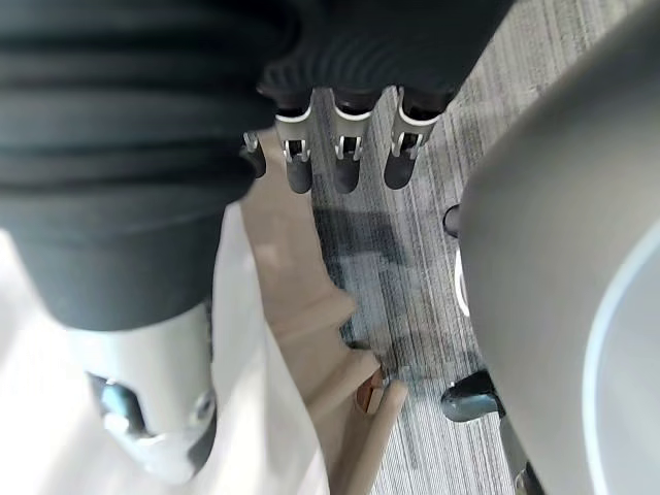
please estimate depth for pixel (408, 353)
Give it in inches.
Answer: 26.6 in.
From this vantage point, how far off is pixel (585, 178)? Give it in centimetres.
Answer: 8.1 cm.
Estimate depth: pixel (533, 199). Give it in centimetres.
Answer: Around 9.3 cm.
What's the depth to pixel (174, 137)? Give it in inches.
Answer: Estimated at 1.9 in.
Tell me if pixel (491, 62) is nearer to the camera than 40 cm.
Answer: No
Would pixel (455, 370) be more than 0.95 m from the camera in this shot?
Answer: No
